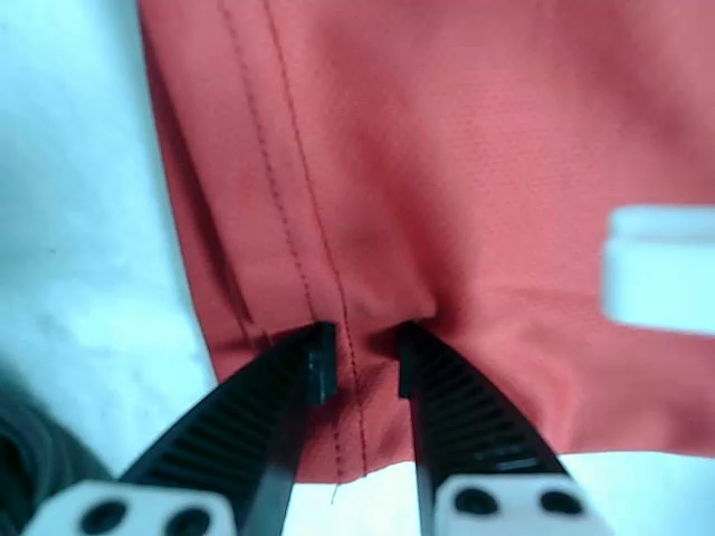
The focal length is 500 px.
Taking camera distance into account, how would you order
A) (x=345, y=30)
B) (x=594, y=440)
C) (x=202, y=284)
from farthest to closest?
(x=594, y=440) > (x=202, y=284) > (x=345, y=30)

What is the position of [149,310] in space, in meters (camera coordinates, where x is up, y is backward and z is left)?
(-0.010, -0.120, 0.049)

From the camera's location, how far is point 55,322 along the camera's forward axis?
0.121 m

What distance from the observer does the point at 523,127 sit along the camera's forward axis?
10.1cm

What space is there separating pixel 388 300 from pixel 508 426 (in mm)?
41

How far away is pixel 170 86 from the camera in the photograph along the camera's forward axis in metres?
0.091

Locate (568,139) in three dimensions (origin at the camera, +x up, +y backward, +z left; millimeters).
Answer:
(26, -103, -43)

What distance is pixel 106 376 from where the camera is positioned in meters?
0.130

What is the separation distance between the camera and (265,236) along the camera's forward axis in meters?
0.107

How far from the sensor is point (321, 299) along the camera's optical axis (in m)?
0.117

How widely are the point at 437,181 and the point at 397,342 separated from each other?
4.4 centimetres

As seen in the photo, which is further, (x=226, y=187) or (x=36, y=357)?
(x=36, y=357)

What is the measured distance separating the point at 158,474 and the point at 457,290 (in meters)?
0.072

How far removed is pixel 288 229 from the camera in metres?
0.107

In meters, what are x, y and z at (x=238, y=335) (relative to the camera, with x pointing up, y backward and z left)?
(-0.016, -0.121, 0.028)

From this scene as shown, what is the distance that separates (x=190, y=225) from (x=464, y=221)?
0.058 m

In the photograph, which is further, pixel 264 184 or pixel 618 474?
pixel 618 474

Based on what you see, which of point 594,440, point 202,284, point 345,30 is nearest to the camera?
point 345,30

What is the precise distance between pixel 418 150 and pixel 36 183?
7.8 cm

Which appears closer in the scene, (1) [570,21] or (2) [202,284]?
(1) [570,21]

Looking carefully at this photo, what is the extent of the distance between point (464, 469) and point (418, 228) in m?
0.050

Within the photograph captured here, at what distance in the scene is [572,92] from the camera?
0.319 ft

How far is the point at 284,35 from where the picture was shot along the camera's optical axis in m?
0.090
